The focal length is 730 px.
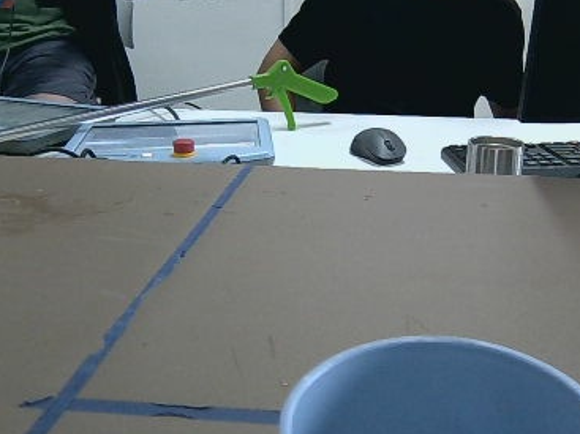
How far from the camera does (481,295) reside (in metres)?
0.457

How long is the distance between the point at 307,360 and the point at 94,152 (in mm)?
739

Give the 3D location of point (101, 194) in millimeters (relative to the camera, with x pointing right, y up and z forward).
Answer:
(-163, 19, 655)

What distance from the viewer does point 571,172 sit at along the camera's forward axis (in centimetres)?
99.7

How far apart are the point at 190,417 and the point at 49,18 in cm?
160.0

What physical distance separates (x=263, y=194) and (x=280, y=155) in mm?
496

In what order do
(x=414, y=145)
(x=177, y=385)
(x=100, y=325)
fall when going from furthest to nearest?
(x=414, y=145)
(x=100, y=325)
(x=177, y=385)

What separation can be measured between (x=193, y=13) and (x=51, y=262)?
2.220 metres

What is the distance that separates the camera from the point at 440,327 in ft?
1.383

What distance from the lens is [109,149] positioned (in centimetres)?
106.3

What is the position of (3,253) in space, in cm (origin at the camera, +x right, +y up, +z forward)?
(-20.2, -2.6, 53.9)

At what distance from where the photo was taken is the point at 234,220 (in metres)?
0.591

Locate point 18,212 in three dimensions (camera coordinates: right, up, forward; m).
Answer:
(-0.221, 0.004, 0.619)

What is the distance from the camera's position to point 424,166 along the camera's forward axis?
1.072 m

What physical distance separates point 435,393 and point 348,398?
26 millimetres

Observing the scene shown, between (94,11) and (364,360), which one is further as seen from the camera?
(94,11)

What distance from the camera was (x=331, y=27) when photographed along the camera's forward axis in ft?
4.770

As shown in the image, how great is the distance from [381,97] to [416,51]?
0.112 meters

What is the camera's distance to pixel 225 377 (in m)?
0.379

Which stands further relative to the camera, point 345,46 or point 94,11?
point 94,11

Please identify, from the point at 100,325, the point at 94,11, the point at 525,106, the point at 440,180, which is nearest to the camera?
the point at 100,325

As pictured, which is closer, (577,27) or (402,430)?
(402,430)

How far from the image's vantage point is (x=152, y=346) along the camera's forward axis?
0.412 metres
